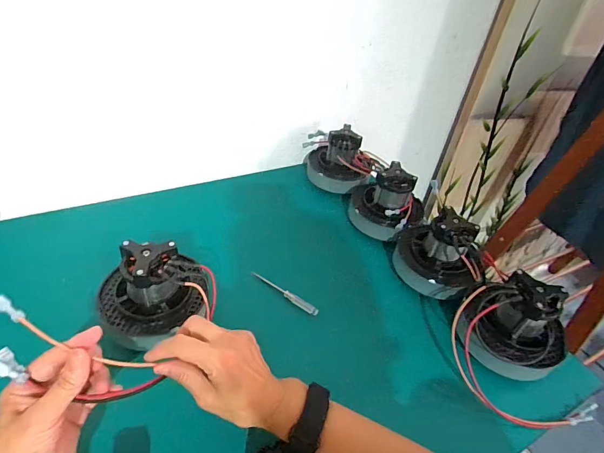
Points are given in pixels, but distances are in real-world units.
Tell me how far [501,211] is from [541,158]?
0.22 metres

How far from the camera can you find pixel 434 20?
75.8 centimetres

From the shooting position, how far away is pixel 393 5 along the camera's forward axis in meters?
0.68

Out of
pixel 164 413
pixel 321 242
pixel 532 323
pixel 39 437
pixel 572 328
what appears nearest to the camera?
pixel 39 437

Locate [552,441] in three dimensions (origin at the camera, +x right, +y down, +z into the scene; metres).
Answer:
(0.843, 0.726, 1.234)

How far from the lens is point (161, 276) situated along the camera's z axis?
402mm

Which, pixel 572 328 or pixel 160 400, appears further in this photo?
pixel 572 328

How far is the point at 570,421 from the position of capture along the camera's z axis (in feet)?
1.41

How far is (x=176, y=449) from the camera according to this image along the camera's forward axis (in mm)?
365

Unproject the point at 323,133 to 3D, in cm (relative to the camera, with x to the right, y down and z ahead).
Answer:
(4.6, -19.9, 78.3)

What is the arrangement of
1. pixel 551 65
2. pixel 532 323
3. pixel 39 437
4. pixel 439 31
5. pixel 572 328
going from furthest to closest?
pixel 572 328 → pixel 551 65 → pixel 439 31 → pixel 532 323 → pixel 39 437

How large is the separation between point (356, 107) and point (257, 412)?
0.65 meters

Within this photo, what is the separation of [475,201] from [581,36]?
1.580 feet

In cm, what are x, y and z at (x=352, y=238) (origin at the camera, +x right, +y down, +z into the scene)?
(8.8, 2.0, 63.5)

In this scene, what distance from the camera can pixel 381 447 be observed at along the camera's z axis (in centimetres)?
33.3

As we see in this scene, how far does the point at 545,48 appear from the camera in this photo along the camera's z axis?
835mm

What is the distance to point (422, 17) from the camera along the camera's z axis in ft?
2.41

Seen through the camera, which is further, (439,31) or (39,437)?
(439,31)

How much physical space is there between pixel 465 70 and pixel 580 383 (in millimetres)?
708

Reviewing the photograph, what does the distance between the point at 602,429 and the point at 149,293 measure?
1450 mm

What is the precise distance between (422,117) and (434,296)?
534mm

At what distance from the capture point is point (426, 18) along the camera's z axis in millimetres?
744
